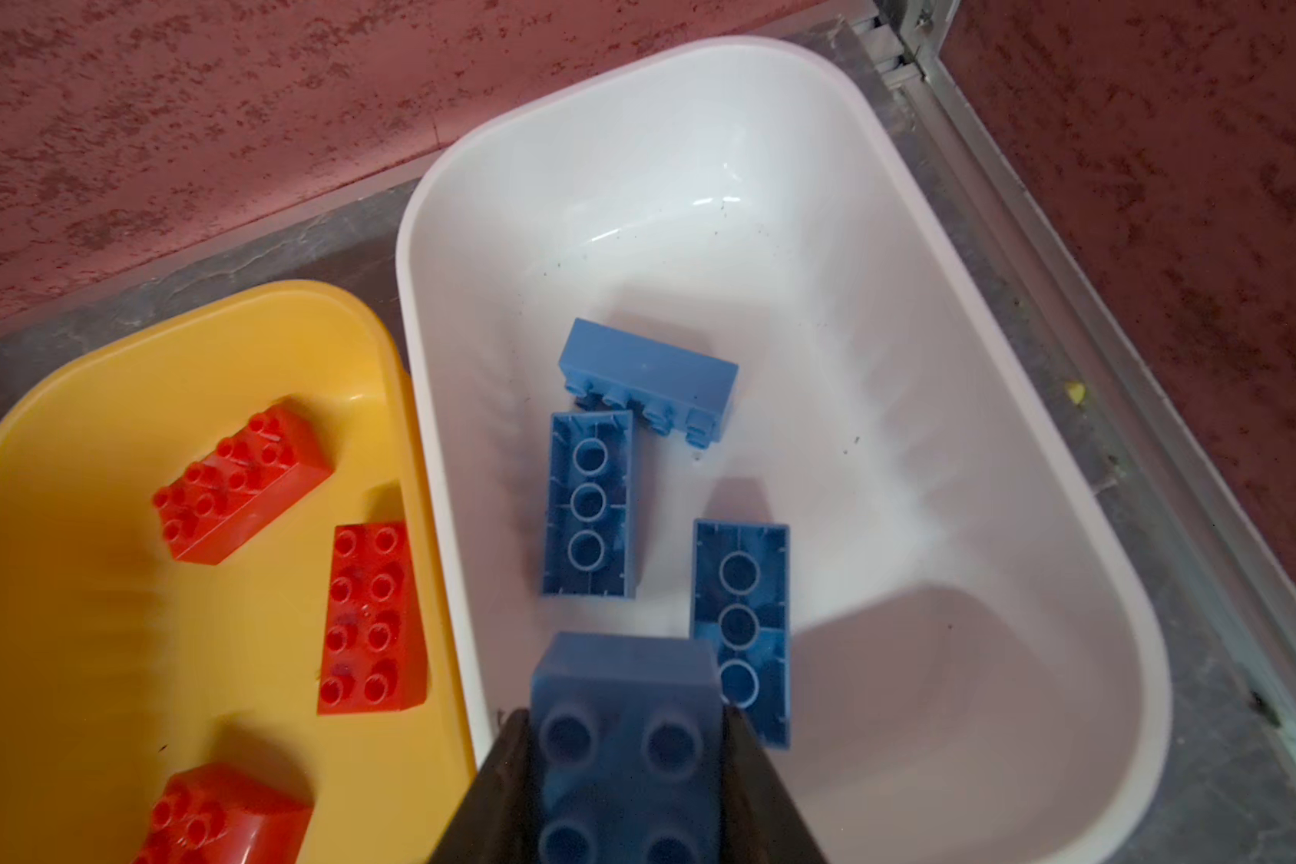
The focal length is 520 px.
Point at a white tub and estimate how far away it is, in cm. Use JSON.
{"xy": [696, 203], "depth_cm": 23.3}
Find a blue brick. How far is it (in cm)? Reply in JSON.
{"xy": [625, 696], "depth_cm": 8.1}
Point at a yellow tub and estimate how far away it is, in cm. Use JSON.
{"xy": [123, 667], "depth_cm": 20.5}
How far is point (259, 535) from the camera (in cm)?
22.7
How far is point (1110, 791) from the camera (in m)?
0.112
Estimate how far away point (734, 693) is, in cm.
16.3
